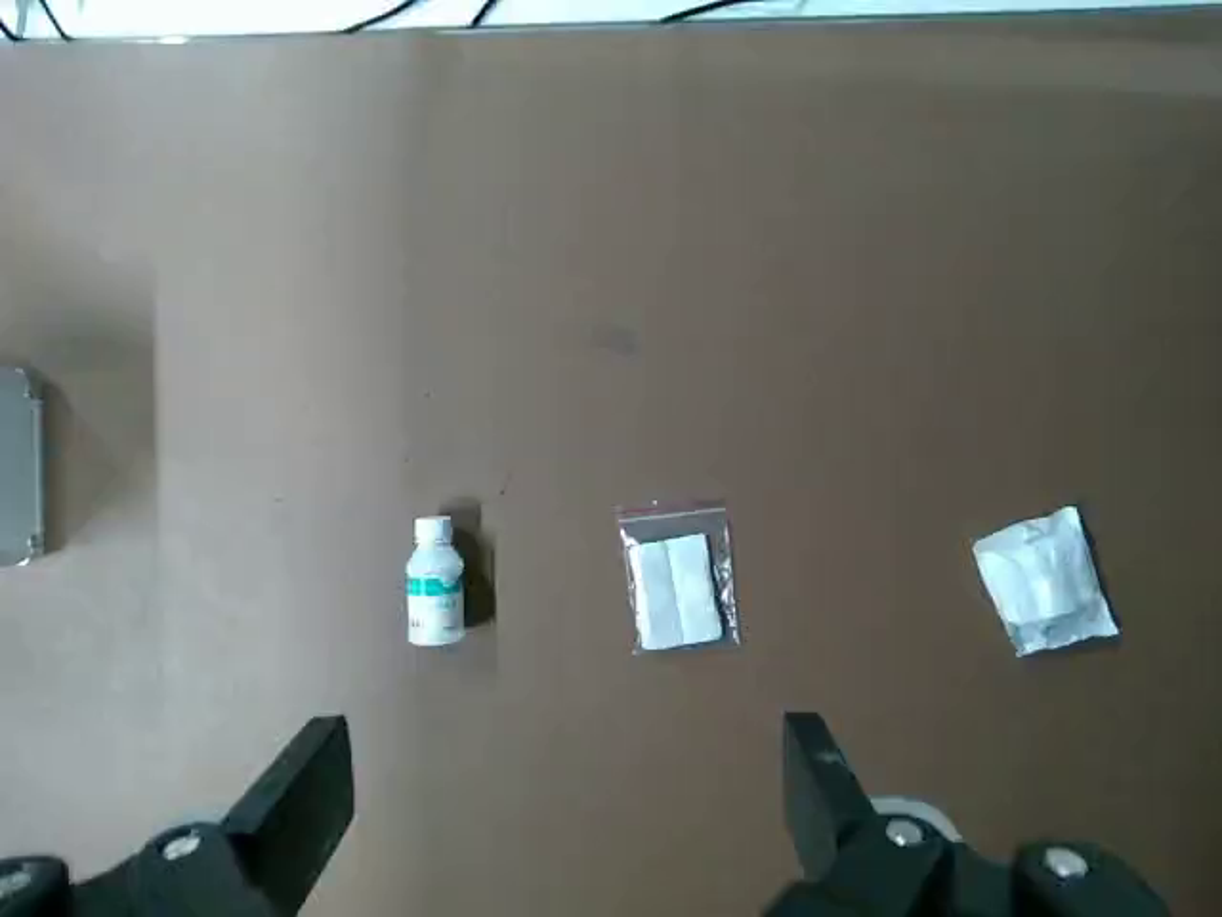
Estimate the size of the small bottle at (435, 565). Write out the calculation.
True size ~ 10.0 cm
Edges: (435, 516), (435, 644)
Size in the image = 644 - 516 = 128 px
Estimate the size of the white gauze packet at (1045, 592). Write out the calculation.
True size ~ 10.7 cm
Edges: (1022, 523), (1063, 644)
Size in the image = sqrt((1063 - 1022)**2 + (644 - 523)**2) = 128 px
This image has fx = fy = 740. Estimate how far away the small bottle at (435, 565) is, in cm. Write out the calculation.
Depth = focal length * true size / size in the image = 740 * 10.0 / 128 = 57.8 cm
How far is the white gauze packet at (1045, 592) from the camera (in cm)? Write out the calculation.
Depth = focal length * true size / size in the image = 740 * 10.7 / 128 = 61.9 cm
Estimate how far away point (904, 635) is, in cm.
61.8
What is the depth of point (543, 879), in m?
0.627
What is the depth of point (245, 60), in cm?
61.4
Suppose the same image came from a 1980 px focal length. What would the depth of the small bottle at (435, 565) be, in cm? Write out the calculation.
Depth = focal length * true size / size in the image = 1980 * 10.0 / 128 = 154.7 cm
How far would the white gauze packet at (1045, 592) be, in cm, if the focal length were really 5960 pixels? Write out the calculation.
Depth = focal length * true size / size in the image = 5960 * 10.7 / 128 = 498.2 cm
